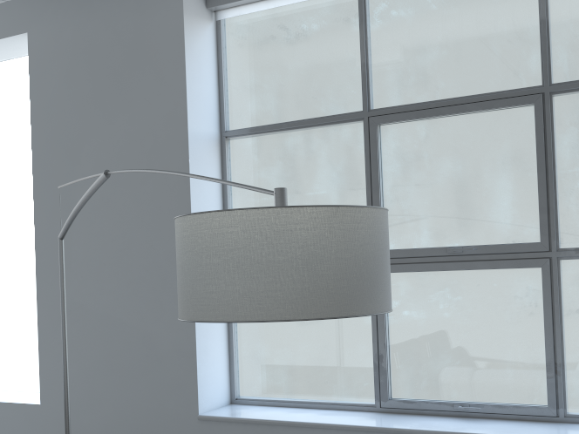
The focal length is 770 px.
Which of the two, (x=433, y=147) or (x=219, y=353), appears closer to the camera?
(x=219, y=353)

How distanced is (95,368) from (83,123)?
1435mm

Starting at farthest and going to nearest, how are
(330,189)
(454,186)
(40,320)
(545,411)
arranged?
(454,186)
(330,189)
(40,320)
(545,411)

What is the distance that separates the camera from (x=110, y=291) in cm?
442

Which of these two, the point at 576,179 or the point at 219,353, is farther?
the point at 576,179

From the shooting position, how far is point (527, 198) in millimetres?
19057

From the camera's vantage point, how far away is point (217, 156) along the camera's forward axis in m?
4.45

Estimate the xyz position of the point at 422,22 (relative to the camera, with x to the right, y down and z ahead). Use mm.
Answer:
(3204, -4689, 18948)

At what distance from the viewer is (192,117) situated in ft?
14.0

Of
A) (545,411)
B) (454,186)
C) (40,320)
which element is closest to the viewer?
(545,411)

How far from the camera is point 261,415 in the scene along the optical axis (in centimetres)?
402

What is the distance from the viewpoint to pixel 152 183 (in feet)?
14.1

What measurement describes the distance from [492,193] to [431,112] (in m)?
15.4

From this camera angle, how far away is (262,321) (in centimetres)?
135

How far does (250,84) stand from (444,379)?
7.79 m

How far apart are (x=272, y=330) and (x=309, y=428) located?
12.0 m

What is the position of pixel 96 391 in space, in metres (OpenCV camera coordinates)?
(-1.12, 1.02, 4.44)

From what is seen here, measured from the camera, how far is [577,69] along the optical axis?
757 inches

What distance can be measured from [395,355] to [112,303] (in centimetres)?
1347

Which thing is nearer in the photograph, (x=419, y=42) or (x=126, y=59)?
(x=126, y=59)

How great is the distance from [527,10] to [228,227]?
1981 centimetres

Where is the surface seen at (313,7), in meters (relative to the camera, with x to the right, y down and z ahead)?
(0.54, -4.76, 17.88)

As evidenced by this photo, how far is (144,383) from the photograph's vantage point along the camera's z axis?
428cm
